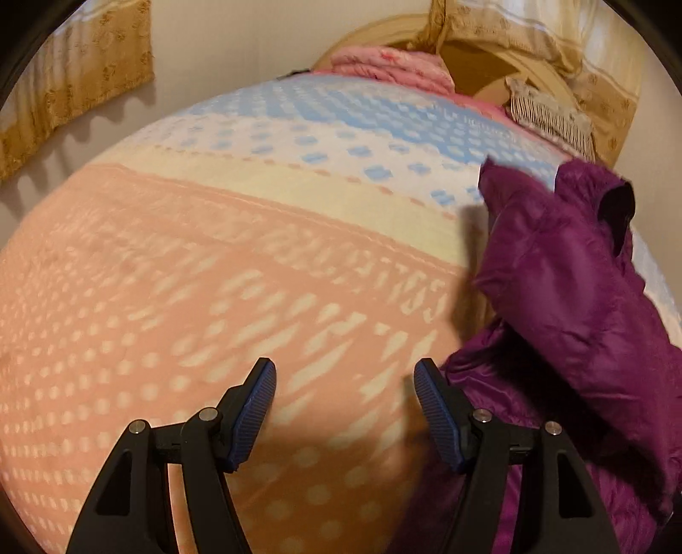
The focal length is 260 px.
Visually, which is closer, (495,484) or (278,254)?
(495,484)

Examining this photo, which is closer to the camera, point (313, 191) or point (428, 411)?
point (428, 411)

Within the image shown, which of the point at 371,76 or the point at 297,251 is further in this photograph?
the point at 371,76

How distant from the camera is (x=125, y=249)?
0.159 m

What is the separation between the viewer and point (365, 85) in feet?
2.233

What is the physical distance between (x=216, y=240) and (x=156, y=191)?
0.133 meters

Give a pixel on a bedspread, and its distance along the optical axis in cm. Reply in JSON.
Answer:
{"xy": [213, 298], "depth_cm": 14.5}

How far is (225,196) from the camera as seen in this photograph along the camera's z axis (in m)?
0.209

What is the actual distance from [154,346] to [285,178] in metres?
0.189

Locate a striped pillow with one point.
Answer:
(550, 115)

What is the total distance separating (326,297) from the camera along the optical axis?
0.156 meters

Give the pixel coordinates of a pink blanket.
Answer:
(392, 64)

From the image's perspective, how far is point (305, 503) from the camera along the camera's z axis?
8.8 centimetres

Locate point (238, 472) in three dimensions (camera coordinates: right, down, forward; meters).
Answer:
(-0.048, 0.082, 0.092)

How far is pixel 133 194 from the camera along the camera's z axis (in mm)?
207

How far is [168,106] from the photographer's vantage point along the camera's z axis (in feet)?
3.065

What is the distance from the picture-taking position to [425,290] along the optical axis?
6.61 inches

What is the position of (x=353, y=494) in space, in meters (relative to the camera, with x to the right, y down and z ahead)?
(0.004, 0.091, 0.093)

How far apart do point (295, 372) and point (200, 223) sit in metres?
0.145
